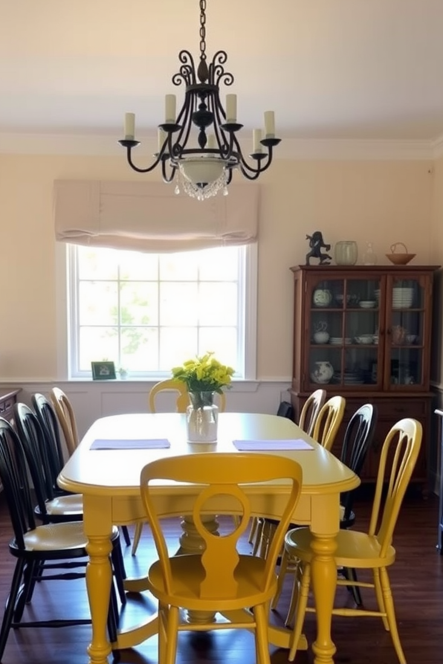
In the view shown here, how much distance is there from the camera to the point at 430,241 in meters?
5.28

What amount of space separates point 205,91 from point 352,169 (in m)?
2.81

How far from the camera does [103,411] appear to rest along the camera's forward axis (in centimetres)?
509

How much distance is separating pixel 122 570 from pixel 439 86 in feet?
9.87

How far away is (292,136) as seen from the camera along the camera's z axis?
5.02 m

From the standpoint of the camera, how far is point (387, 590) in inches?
103

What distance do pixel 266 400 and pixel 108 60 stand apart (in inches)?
106

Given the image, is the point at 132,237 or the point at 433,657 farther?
the point at 132,237

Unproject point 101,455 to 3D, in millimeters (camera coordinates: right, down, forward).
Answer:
(-481, 495, 2740)

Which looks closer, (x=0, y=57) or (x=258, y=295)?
(x=0, y=57)

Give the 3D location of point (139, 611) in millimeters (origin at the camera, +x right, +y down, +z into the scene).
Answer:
(-362, 1240, 3004)

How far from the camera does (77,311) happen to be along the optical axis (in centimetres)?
515

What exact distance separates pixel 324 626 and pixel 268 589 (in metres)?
0.37

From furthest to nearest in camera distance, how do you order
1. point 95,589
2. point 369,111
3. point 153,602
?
point 369,111 > point 153,602 > point 95,589

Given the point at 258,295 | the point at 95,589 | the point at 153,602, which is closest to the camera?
the point at 95,589

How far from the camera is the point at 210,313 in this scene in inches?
208

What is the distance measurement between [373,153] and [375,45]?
195 cm

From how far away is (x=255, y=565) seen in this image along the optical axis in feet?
7.92

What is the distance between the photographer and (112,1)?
2.83 meters

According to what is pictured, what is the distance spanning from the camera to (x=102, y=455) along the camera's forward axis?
2.74 m

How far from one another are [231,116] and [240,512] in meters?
1.44

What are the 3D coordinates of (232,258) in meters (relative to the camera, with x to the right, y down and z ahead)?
(0.08, -0.55, 5.26)

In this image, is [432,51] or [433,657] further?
[432,51]
